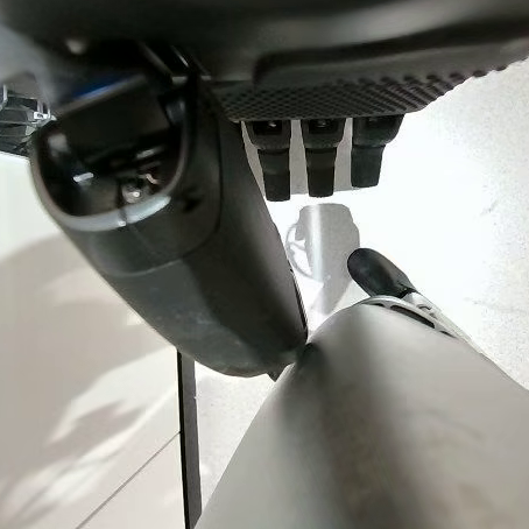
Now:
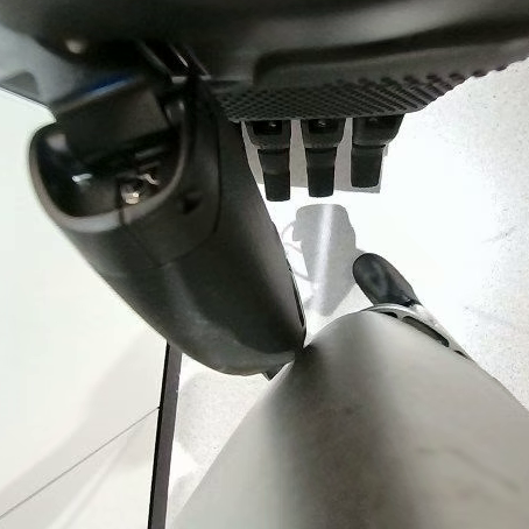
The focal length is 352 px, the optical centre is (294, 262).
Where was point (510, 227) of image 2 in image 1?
[493, 202]
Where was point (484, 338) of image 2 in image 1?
[484, 314]
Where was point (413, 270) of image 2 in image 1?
[405, 259]
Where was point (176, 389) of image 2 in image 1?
[194, 411]
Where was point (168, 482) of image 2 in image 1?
[199, 504]
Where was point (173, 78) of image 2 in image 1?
on the gripper
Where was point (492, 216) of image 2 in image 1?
[473, 194]
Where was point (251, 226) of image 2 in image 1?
on the gripper
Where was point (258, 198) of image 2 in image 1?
on the gripper
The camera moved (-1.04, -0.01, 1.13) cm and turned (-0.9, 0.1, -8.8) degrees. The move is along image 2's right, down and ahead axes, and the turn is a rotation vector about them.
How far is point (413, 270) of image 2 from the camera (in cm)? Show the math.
Same point in image 1: (405, 259)
Lens distortion: small
Without the rotation = (405, 259) rotated by (0.9, -0.1, 8.8) degrees = (404, 270)
Parallax in x = 404 - 413 = -9 px, too small to triangulate
Depth by eye ≈ 60.3 cm
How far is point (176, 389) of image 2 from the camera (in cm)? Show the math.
Same point in image 1: (194, 411)
Lens distortion: small
Without the rotation = (194, 411) rotated by (0.9, -0.1, 8.8) degrees = (173, 388)
Parallax in x = 173 - 176 = -3 px, too small to triangulate
Depth by eye ≈ 69.9 cm
